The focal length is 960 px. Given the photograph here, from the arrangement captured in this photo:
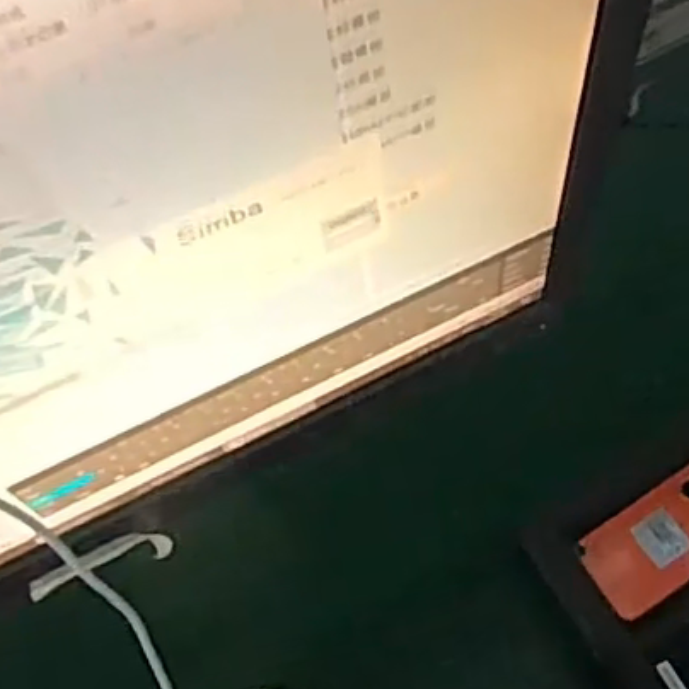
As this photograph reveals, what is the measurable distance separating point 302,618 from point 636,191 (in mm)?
452

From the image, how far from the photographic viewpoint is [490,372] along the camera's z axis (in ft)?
2.568

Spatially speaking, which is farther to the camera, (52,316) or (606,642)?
(606,642)

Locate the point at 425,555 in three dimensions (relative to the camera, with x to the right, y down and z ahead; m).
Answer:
(0.069, 0.180, 0.803)

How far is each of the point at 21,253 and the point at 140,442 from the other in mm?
124

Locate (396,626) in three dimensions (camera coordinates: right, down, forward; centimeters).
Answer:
(4.4, 24.2, 80.1)

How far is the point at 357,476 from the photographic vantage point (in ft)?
2.723

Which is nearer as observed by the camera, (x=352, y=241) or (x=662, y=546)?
(x=352, y=241)

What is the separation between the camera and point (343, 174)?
300mm

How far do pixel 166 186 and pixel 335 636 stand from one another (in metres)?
0.616

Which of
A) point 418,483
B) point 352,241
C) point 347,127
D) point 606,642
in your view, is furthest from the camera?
point 418,483

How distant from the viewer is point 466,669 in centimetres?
77.0

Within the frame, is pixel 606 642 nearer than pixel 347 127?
No

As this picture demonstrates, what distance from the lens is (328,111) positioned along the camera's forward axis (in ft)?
0.907

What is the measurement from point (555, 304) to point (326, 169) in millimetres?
499

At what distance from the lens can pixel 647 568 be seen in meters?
0.725

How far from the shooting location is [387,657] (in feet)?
2.612

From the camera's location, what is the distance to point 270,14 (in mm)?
241

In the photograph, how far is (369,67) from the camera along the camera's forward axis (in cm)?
26.9

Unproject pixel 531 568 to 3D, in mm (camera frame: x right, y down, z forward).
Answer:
(153, 184, 759)

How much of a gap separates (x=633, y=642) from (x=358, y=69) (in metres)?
0.568

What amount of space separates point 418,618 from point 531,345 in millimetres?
251

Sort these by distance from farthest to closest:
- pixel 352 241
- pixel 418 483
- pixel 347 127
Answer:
1. pixel 418 483
2. pixel 352 241
3. pixel 347 127
